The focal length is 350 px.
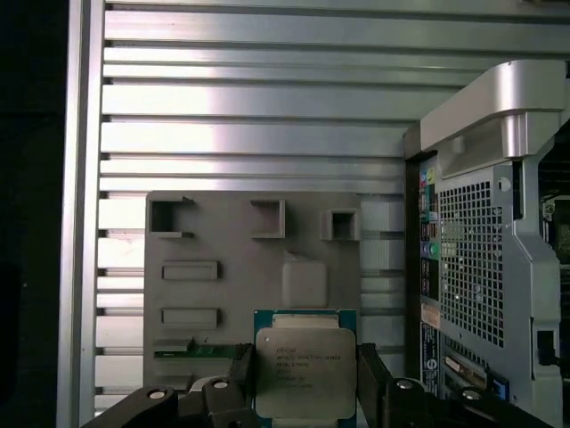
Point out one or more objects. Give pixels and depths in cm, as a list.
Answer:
- cpu [305, 369]: 14.9 cm

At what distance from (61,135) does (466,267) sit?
1.297 metres

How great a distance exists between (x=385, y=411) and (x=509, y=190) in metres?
0.178

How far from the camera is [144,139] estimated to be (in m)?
0.364

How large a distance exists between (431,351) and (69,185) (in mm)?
403

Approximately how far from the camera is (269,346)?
151mm

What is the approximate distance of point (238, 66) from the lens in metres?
0.370

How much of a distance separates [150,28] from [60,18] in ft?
3.599

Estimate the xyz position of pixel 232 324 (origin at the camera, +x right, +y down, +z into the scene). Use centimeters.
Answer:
(-5.1, 10.6, 35.5)

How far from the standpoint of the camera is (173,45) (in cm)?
36.9

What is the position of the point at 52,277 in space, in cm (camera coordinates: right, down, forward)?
(-77.0, 19.5, 116.0)

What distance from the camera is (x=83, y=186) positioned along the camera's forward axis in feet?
1.187

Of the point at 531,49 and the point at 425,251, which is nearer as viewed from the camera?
the point at 425,251

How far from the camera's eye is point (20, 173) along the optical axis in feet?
3.819

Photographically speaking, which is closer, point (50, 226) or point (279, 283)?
point (279, 283)

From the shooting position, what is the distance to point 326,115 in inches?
14.62

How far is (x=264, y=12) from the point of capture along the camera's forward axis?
1.221 ft

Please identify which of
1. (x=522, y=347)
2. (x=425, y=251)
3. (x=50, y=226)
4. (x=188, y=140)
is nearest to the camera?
(x=522, y=347)
